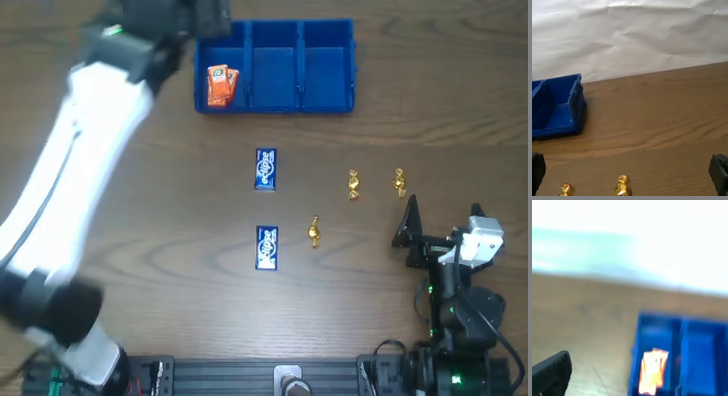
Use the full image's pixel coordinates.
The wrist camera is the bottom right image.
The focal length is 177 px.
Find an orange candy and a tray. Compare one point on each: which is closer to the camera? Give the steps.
Orange candy: pixel (653, 370), depth ≈ 34.7 cm
Tray: pixel (704, 358), depth ≈ 41.2 cm
Comparison: 34.7 < 41.2
Closer: orange candy
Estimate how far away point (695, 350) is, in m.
0.419
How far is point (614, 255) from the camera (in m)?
0.401
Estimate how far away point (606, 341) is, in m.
0.417
